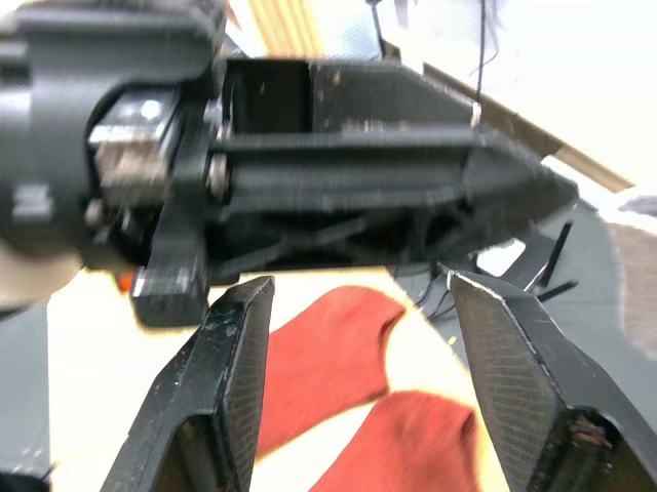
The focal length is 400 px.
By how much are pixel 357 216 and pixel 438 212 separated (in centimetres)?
1.8

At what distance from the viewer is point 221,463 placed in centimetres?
6.3

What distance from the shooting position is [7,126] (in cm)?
6.9

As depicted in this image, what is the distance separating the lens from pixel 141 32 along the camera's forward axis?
7.4cm

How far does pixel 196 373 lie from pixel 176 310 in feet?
0.045

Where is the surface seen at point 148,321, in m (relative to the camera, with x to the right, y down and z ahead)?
(-0.034, 0.014, 0.073)

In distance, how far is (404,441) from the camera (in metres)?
0.244

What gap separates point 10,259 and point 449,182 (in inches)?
3.58

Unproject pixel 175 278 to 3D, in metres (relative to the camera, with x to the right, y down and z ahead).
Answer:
(-0.028, 0.006, 0.072)

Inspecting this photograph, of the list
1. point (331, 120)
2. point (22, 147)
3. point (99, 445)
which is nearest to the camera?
point (22, 147)

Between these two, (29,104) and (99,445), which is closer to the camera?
(29,104)

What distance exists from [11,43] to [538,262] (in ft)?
3.153

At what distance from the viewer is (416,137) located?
81 millimetres

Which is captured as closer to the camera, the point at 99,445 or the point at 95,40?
the point at 95,40

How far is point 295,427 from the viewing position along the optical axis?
271mm

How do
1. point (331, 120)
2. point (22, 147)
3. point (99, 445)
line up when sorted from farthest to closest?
point (99, 445) > point (331, 120) > point (22, 147)

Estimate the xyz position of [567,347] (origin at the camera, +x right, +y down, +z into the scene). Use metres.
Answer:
(0.039, 0.017, 0.066)

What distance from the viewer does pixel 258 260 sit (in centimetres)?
8.6

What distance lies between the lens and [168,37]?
0.247ft

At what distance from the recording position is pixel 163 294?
0.070 meters

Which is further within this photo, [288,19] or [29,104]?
[288,19]

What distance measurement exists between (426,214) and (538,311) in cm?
2.9
